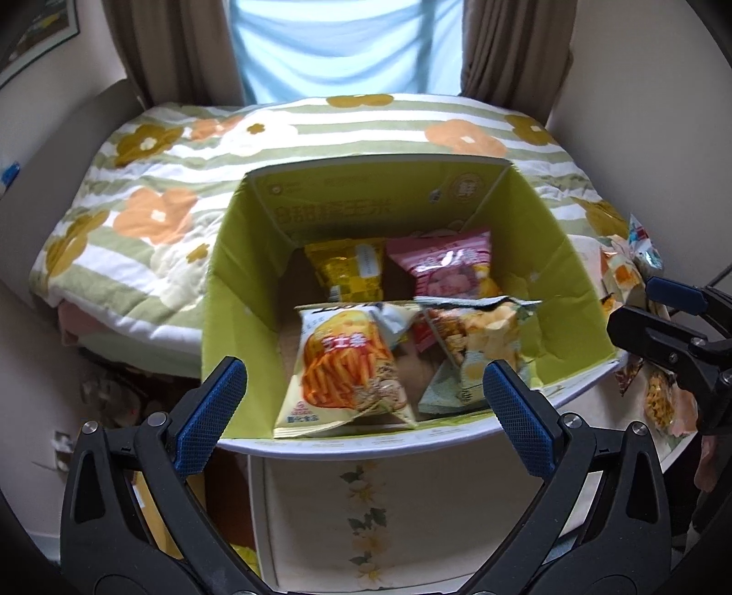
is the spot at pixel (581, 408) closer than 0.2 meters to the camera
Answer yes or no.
No.
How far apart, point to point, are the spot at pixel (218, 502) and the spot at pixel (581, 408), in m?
1.065 meters.
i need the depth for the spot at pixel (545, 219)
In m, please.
0.249 meters.
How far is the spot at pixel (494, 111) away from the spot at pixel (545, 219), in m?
1.111 meters.
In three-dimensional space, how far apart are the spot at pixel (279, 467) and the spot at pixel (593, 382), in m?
0.292 meters.
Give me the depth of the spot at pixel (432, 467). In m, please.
0.235 meters.
